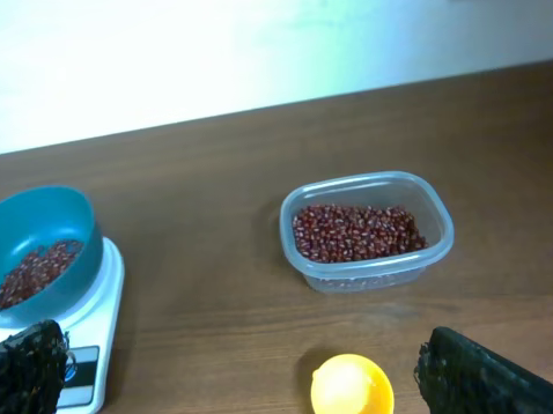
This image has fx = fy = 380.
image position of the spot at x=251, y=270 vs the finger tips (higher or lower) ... Higher
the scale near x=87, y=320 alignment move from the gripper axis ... 17.5 cm left; 21.1 cm down
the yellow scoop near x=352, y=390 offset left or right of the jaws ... 8.8 cm right
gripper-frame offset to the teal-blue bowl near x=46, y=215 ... 25.0 cm left; 13.2 cm down; 34.0 cm forward
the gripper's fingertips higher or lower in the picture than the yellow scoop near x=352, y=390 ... Higher
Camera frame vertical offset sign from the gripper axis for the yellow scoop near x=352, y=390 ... Down
